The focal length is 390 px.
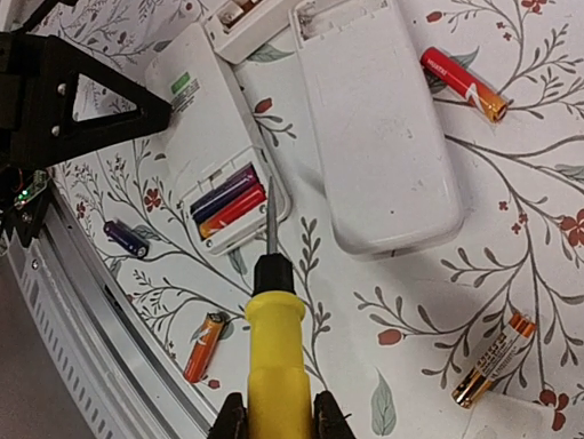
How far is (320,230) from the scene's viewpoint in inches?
7.12

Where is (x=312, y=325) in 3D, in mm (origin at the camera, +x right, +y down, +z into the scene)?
(10, 49, 178)

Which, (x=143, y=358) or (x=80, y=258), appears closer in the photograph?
(x=143, y=358)

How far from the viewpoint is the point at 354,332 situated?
168mm

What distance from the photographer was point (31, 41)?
0.143 meters

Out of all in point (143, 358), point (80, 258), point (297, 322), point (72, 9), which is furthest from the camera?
point (72, 9)

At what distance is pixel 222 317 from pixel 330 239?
0.246ft

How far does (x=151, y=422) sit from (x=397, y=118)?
0.767 feet

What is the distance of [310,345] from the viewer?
0.582 ft

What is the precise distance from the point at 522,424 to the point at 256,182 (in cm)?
15.9

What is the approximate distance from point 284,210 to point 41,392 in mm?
320

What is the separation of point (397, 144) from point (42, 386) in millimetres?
375

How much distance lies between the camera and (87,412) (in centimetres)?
26.1

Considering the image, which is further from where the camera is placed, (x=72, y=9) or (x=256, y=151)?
(x=72, y=9)

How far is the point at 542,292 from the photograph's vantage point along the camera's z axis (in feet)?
0.429

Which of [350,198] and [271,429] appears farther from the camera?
[350,198]

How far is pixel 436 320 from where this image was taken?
15.1 centimetres

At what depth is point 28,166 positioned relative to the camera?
0.525 ft

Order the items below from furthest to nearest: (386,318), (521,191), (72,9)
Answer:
1. (72,9)
2. (386,318)
3. (521,191)

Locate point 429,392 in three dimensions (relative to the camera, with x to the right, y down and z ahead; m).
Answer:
(0.059, 0.073, 0.148)

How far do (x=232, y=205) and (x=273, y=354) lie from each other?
0.103m

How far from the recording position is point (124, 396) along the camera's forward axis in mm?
239

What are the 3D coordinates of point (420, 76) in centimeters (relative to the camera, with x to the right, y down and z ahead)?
(5.3, -5.8, 14.6)
